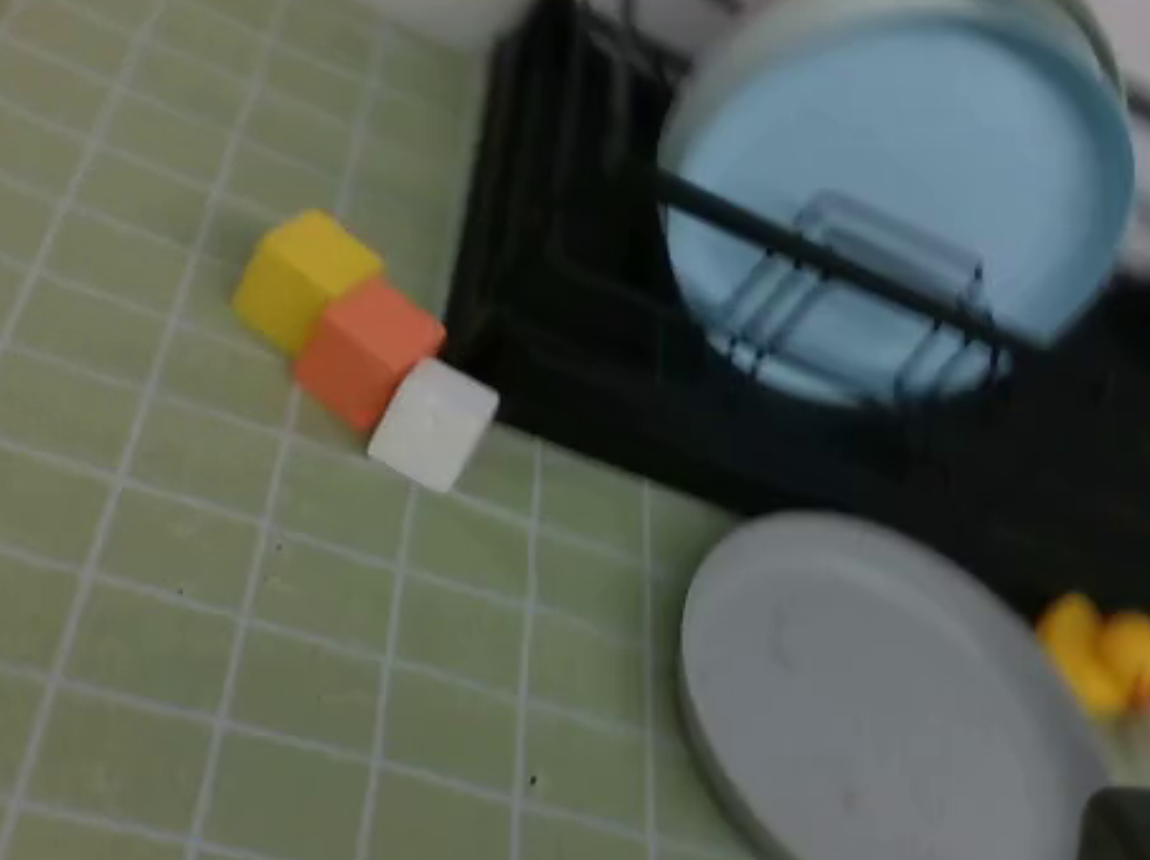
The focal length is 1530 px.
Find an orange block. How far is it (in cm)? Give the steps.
Position in the image: (374, 333)
Edges: (320, 401), (407, 299)
Size in the image = sqrt((407 - 320)^2 + (401 - 299)^2) = 134 px
Physical size ≈ 4.9 cm
Distance from the camera = focal length * physical size / size in the image = 1530 * 4.9 / 134 = 55.9 cm
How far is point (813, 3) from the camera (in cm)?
61.3
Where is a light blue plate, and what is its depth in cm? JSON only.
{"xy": [960, 130], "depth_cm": 62.4}
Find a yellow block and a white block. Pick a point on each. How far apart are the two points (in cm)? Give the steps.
Yellow block: pixel (308, 262), depth ≈ 54.9 cm
White block: pixel (437, 417), depth ≈ 53.6 cm
Offset in the image plane ≈ 7.3 cm
Depth offset = 54.9 - 53.6 = 1.3 cm
Distance = sqrt(offset in the image plane^2 + depth offset^2) = sqrt(7.3^2 + 1.3^2) = 7.4 cm
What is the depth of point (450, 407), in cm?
53.6
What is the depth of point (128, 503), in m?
0.490
